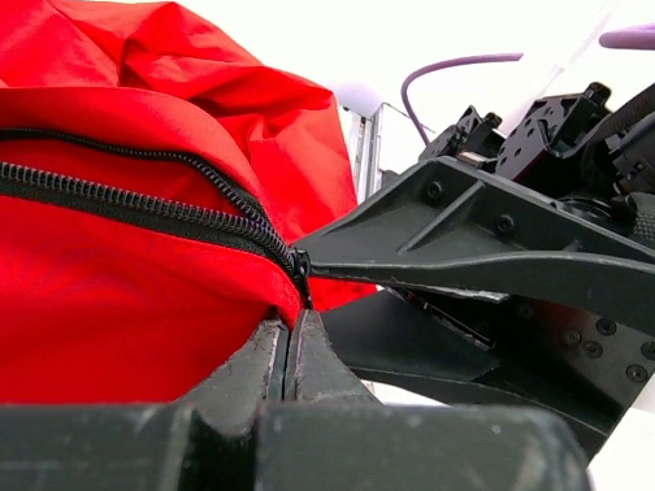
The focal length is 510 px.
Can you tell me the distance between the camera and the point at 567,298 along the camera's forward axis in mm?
155

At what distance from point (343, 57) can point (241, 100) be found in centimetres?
32.6

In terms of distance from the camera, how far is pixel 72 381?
144 mm

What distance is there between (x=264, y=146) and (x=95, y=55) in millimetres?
143

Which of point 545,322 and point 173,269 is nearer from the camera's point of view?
point 173,269

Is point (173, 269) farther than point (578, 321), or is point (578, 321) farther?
point (578, 321)

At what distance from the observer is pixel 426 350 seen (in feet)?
0.604

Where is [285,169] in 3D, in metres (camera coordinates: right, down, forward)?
(-0.034, -0.061, 0.410)

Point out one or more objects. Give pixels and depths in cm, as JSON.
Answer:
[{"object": "zipper teeth", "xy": [103, 196], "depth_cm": 12.4}]

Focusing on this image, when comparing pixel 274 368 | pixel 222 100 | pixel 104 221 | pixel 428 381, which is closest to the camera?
pixel 274 368

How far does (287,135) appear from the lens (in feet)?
1.408

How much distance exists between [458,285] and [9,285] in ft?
0.412

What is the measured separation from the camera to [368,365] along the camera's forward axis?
17.1 cm

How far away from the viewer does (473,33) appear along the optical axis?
2.290 feet

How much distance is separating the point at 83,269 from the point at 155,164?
0.116 feet

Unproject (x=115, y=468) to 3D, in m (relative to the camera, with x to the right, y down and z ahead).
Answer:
(-0.013, 0.014, 0.031)

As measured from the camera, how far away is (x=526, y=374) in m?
0.185

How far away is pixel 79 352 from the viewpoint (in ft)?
0.467
